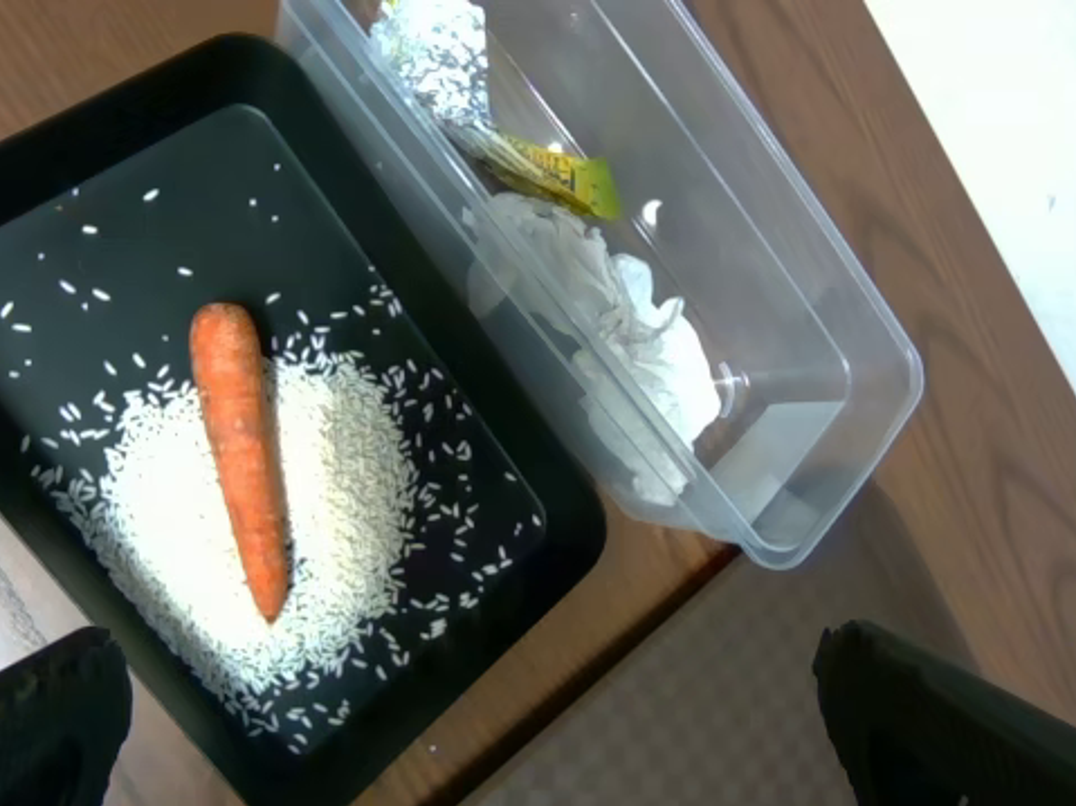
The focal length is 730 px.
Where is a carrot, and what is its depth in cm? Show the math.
Position in the image: (243, 459)
Edge pixels: (216, 305), (282, 607)
Size in pixels = √((282 - 216)² + (607 - 305)²) = 309 px
Real size ≈ 12.7 cm
Depth = focal length · real size / size in pixels = 730 · 12.7 / 309 = 30.0 cm
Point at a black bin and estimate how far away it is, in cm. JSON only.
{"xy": [16, 225], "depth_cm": 28.9}
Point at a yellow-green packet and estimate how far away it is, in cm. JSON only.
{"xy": [542, 167], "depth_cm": 33.8}
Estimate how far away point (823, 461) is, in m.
0.33
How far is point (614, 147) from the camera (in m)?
0.37
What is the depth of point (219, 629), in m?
0.30
